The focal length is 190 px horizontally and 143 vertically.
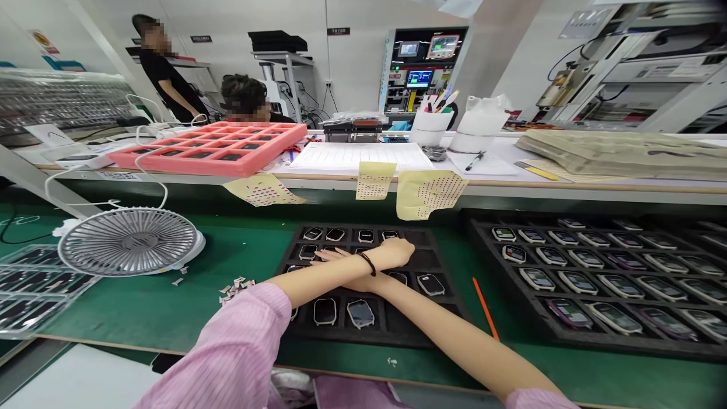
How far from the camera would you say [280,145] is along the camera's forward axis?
17.11 inches

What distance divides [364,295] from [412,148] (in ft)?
1.503

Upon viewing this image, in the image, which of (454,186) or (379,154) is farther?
(379,154)

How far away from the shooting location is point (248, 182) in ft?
1.255

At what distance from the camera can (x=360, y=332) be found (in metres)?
0.287

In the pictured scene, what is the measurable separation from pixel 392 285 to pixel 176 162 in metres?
0.505

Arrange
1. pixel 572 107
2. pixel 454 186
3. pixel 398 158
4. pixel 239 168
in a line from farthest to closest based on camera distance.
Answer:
pixel 572 107, pixel 398 158, pixel 454 186, pixel 239 168

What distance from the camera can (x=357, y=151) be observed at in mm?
465

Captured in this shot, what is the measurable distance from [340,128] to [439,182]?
338 mm

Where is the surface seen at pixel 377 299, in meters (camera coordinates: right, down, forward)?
(0.025, 0.231, 0.339)

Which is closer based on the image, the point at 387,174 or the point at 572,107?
the point at 387,174

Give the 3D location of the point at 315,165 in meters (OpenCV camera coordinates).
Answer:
(-0.102, -0.110, 0.391)

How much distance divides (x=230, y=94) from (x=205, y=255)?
0.938 meters

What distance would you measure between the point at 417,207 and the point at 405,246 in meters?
0.126

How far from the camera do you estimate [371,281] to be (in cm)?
32.9

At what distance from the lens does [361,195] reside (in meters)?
0.405

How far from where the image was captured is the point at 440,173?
0.349m

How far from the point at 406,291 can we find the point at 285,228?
36.4cm

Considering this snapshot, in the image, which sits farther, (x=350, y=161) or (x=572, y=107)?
(x=572, y=107)

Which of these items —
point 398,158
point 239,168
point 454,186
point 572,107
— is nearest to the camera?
point 239,168

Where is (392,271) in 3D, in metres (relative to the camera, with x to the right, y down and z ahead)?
(0.061, 0.190, 0.402)

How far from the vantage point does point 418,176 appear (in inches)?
14.01

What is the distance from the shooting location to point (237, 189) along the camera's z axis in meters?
0.400
